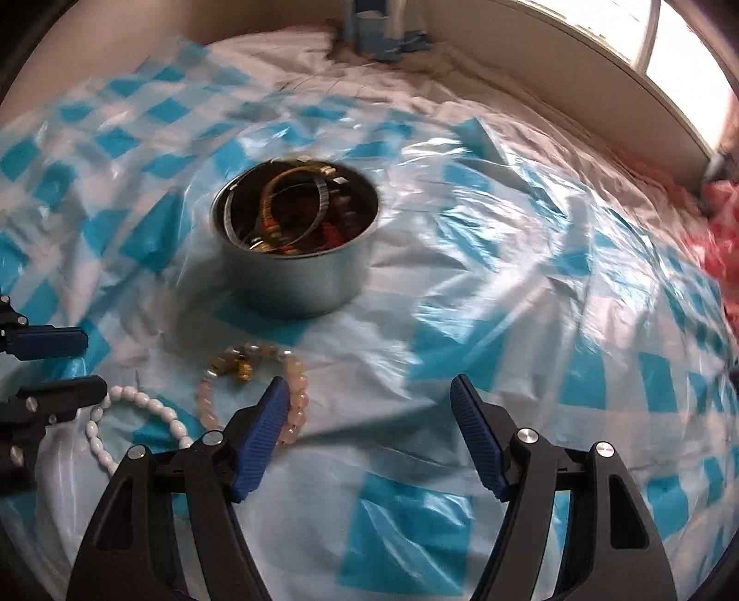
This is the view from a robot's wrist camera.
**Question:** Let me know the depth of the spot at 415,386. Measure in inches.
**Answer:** 4.9

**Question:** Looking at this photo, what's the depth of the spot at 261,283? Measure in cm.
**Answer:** 13.4

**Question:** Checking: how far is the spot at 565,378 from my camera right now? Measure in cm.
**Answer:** 13.4

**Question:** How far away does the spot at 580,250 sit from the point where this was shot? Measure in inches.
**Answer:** 8.4

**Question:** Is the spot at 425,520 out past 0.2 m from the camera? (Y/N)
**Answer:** N

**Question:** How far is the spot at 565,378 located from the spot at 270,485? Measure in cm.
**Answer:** 16.1

